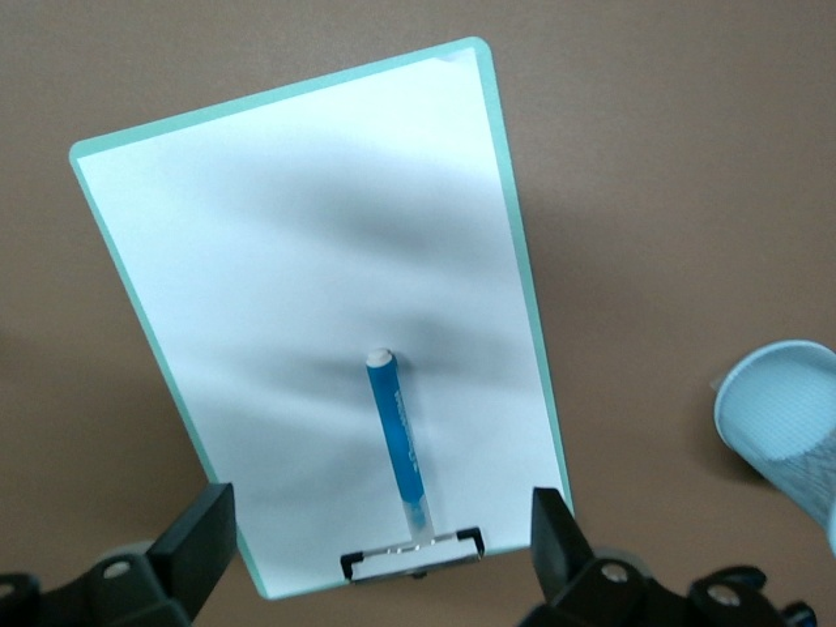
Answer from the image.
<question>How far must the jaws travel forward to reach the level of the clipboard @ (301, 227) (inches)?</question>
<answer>4.8</answer>
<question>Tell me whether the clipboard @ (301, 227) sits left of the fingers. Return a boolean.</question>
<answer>true</answer>
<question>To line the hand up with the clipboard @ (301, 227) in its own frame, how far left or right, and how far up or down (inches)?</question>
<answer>left: 2.1, up: 3.7</answer>
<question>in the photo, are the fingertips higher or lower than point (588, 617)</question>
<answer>higher</answer>
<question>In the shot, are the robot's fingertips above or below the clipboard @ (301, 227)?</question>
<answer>below</answer>
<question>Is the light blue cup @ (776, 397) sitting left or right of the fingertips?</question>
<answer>right</answer>
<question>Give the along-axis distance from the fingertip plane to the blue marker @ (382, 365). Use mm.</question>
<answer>124</answer>
